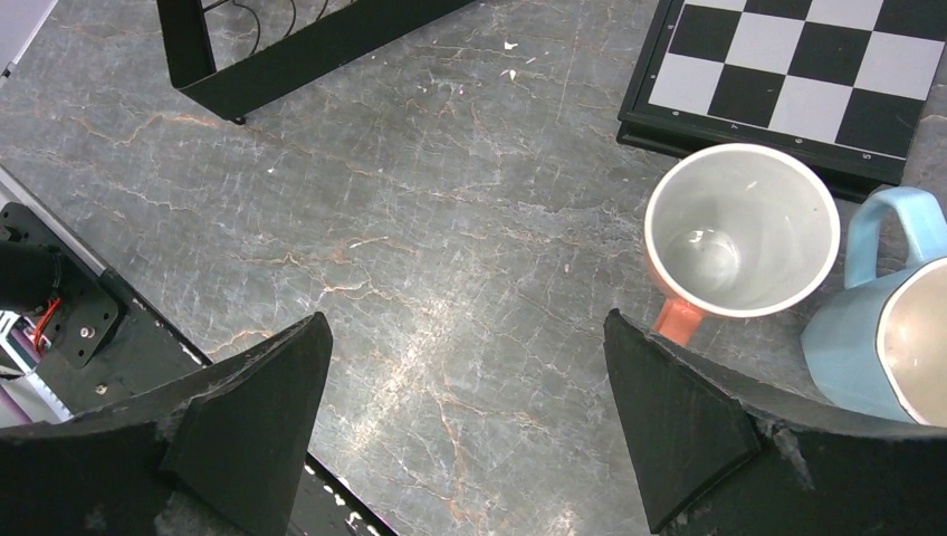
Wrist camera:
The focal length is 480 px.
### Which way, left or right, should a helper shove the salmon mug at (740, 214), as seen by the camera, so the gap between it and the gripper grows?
right

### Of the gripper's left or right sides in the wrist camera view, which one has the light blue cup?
right

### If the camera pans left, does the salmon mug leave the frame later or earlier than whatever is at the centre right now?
earlier

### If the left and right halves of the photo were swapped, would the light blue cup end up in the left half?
yes

